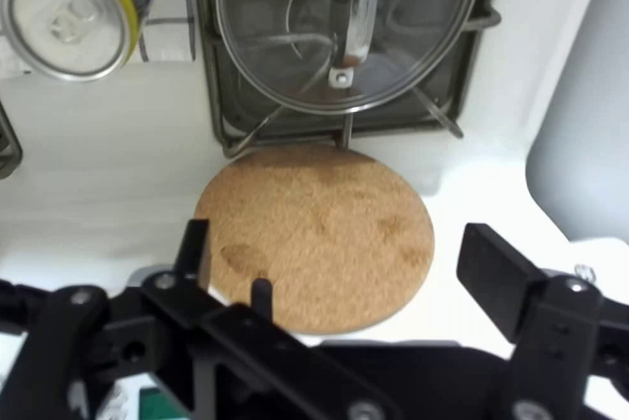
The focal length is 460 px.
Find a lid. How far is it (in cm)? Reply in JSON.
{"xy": [339, 30], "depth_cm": 33.4}
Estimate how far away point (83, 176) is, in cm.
42.9
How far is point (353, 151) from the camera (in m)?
0.417
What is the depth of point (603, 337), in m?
0.111
